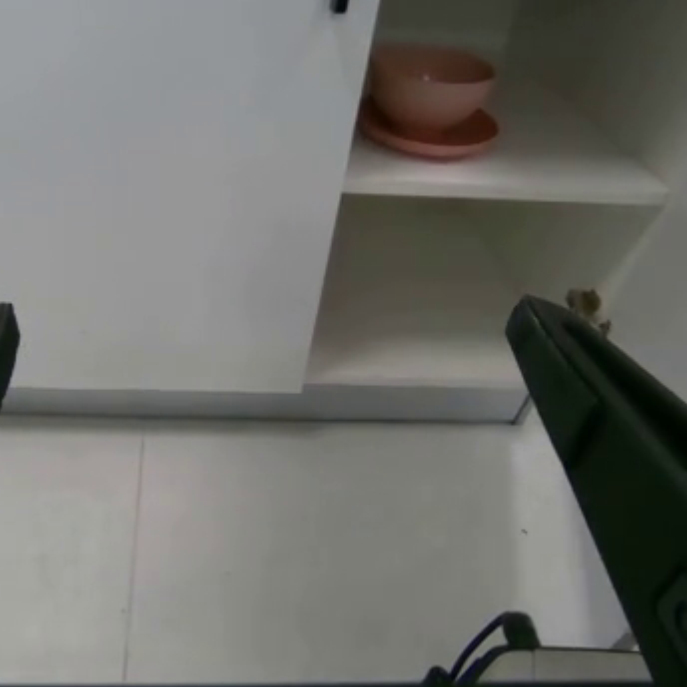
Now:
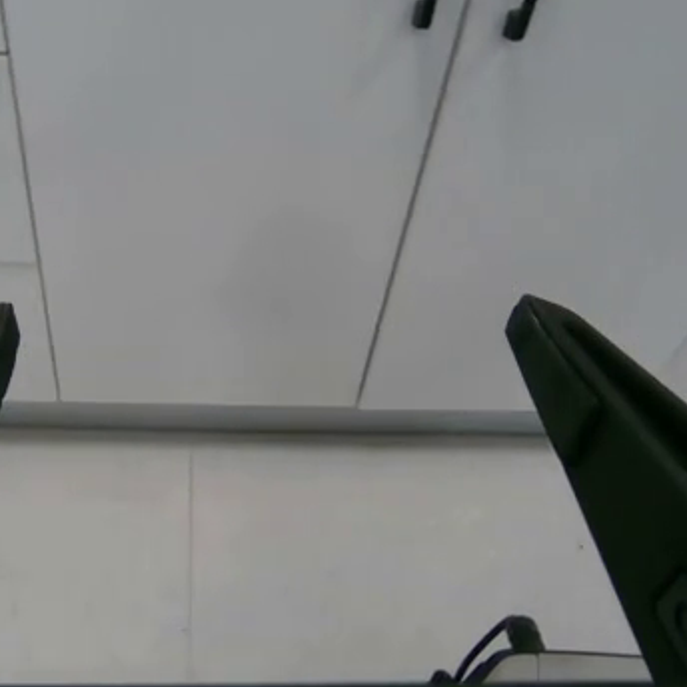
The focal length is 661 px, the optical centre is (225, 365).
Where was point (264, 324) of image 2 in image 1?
[205, 311]
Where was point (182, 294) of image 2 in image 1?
[121, 281]
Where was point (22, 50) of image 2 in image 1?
out of view
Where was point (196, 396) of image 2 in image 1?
[142, 383]
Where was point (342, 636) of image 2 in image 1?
[280, 621]
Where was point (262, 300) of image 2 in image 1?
[201, 287]
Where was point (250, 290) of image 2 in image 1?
[189, 277]
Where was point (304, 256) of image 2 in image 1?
[240, 243]
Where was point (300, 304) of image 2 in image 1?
[239, 291]
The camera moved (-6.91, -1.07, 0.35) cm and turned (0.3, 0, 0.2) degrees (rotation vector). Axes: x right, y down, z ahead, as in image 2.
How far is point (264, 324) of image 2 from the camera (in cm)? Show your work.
Match in image 1: (205, 311)
Lens distortion: small
With the camera's turn undone = (205, 311) rotated by (-0.3, 0, -0.2) degrees = (205, 315)
Disparity in x = 205 - 264 = -59 px
Pixels from centre = 205 - 225 = -20 px
Depth = (focal length × move right - pixels from centre × move ahead) / disparity = (661 × (-6.91) - (-20) × 0.35) / (-59) = (-4567.51 - (-7)) / (-59) = -4560.51 / (-59) = 77.3 cm
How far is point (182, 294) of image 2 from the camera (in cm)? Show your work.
Match in image 1: (121, 281)
Lens distortion: small
With the camera's turn undone = (121, 281) rotated by (-0.3, 0, -0.2) degrees = (121, 285)
Disparity in x = 121 - 182 = -61 px
Pixels from centre = 121 - 225 = -104 px
Depth = (focal length × move right - pixels from centre × move ahead) / disparity = (661 × (-6.91) - (-104) × 0.35) / (-61) = (-4567.51 - (-36.4)) / (-61) = -4531.11 / (-61) = 74.3 cm
